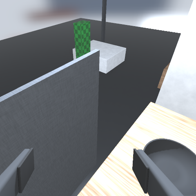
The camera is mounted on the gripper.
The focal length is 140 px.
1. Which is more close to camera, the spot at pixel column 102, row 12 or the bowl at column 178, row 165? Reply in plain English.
The nearer one is the bowl at column 178, row 165.
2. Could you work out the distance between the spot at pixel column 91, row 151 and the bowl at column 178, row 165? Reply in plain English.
Looks like 70.1cm.
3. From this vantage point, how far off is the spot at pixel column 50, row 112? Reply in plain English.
That's 49.8cm.
